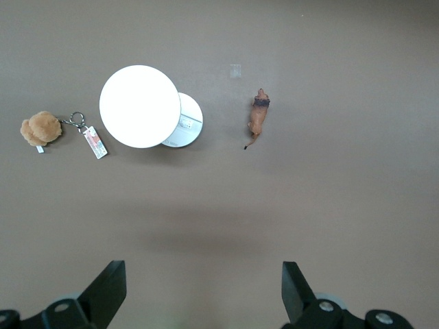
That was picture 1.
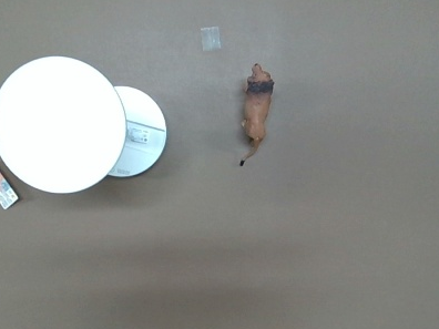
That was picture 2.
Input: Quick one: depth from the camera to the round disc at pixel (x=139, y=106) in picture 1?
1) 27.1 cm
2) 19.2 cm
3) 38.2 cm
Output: 3)
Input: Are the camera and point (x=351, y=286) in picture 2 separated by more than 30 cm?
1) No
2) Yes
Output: 2)
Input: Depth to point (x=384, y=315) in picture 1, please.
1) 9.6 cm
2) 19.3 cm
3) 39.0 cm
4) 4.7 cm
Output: 1)
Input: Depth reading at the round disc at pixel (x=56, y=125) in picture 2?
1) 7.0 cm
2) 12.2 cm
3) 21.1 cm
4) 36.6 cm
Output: 4)
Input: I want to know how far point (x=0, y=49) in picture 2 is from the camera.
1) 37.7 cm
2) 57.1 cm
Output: 2)
